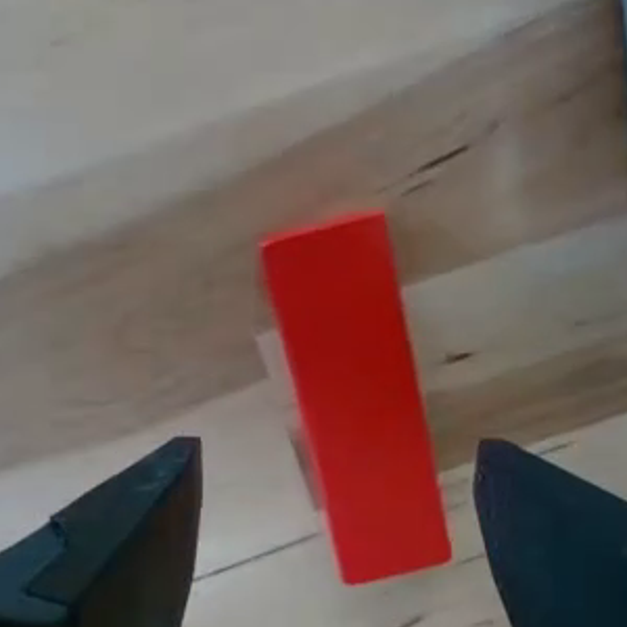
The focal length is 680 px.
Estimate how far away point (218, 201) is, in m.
0.141
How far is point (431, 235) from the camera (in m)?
0.144
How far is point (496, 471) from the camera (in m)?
0.098
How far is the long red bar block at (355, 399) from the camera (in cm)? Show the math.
Real size ≈ 2.4 cm
Opposite edges: (302, 410), (417, 387)
Size in the image = √((417 − 302)² + (410 − 387)²) = 117 px
Distance from the camera = focal length × real size / size in the image = 680 × 2.4 / 117 = 13.9 cm
